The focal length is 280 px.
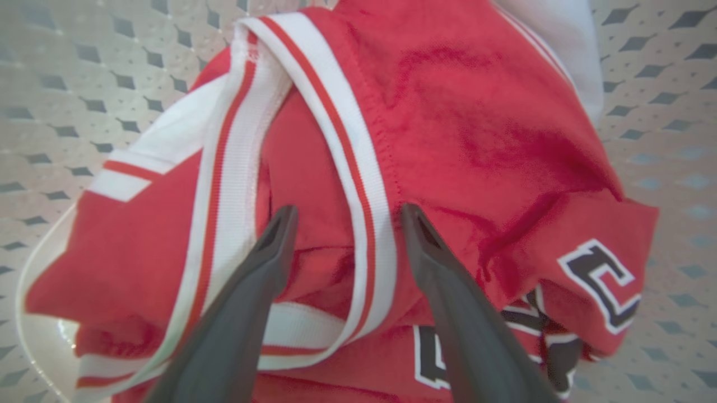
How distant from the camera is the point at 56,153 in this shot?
0.09 meters

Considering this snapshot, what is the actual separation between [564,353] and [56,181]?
20.0cm

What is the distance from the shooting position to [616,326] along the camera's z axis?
8.5cm

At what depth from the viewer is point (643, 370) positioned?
95mm

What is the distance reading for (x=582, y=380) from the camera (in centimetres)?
10.6

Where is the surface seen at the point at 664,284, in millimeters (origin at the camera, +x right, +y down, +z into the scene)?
(120, 36, 101)

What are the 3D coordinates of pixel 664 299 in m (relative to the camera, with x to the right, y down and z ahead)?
(0.118, 0.041, 0.099)

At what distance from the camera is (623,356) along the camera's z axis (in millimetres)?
101

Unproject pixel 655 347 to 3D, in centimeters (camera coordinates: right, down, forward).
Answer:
(11.0, 5.8, 9.5)

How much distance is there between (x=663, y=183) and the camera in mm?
107

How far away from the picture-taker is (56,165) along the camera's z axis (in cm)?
9.5

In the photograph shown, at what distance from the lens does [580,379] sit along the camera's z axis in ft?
0.35

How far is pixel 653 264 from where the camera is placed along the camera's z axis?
106mm
